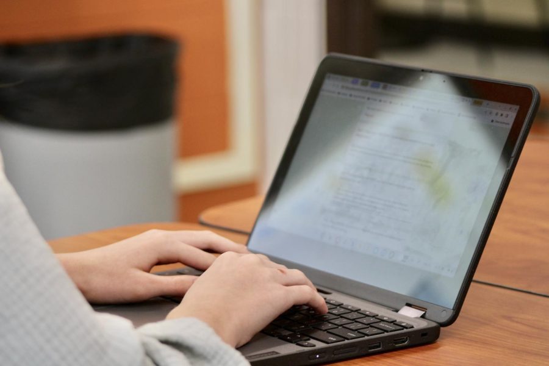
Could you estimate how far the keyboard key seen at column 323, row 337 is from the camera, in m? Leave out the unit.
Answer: 1.044
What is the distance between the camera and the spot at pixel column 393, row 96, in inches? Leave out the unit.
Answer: 47.2
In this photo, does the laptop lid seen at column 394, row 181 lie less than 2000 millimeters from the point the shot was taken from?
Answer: Yes
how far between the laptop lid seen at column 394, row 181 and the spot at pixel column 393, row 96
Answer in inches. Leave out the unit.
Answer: 3.1
